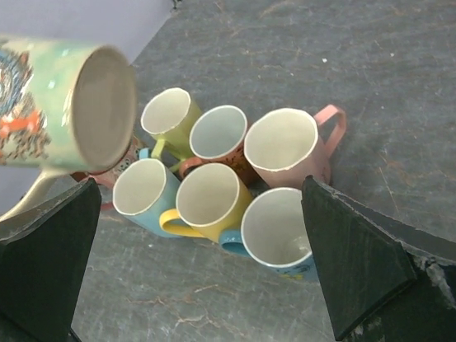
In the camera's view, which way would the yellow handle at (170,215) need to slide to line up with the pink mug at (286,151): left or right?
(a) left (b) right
b
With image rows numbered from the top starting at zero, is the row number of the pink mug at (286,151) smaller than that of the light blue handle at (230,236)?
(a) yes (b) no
a
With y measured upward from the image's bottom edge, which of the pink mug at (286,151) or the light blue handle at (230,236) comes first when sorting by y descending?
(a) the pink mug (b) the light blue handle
a
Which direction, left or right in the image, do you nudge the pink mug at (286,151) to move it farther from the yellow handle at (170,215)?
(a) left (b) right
b
